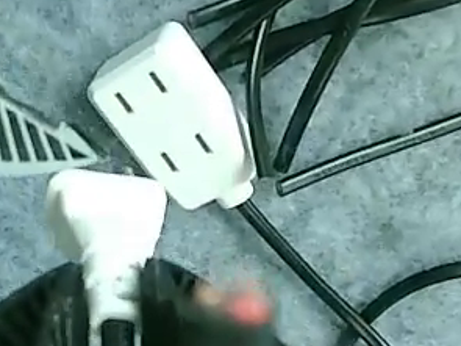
The plug at <158, 93> length? Round it. Don't use digits. six centimetres
Judging by the image, how wide do you think the plug at <158, 93> is? Round it. Don't use digits. three centimetres
